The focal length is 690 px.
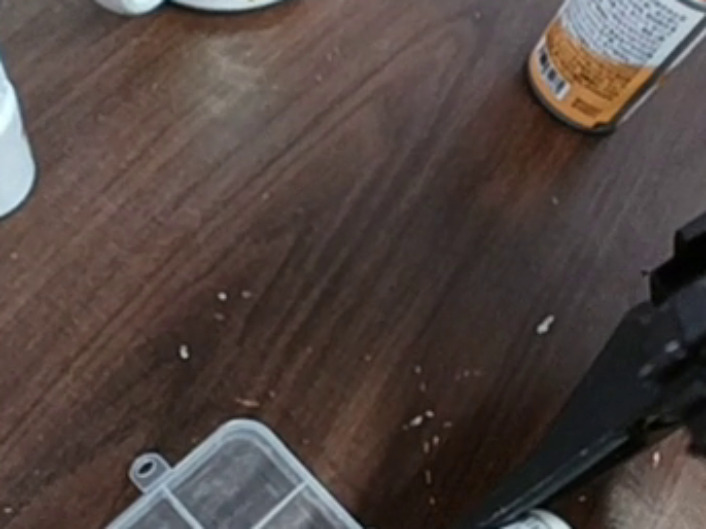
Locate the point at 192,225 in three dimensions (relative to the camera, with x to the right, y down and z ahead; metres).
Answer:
(-0.053, -0.013, 0.225)

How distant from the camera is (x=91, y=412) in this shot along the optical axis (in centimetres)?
19.2

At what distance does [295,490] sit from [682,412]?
14.2cm

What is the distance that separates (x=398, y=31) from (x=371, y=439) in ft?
0.562

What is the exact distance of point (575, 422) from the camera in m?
0.150

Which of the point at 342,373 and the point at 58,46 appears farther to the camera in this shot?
the point at 58,46

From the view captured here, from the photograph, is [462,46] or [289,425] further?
[462,46]

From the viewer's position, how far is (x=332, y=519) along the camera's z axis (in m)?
0.191

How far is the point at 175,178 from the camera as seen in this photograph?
231mm

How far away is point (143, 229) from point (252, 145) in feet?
0.165

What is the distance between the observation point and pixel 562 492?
0.536 ft

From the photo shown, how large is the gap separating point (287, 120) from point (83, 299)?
3.84 inches

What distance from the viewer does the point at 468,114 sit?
10.79 inches

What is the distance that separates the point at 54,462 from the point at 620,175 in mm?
243

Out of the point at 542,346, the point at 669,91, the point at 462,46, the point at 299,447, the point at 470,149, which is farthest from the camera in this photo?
the point at 669,91

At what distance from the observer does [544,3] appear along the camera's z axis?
0.320 meters

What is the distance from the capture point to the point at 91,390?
195 mm

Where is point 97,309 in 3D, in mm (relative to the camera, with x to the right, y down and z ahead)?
(-79, 13, 205)

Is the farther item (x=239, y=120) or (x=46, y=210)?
(x=239, y=120)

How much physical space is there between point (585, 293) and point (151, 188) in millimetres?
161

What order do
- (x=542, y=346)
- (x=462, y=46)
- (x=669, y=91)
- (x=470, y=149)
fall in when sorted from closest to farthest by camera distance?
(x=542, y=346), (x=470, y=149), (x=462, y=46), (x=669, y=91)

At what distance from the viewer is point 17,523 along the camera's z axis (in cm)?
17.3

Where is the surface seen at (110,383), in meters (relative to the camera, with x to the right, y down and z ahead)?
(-0.073, 0.034, 0.197)
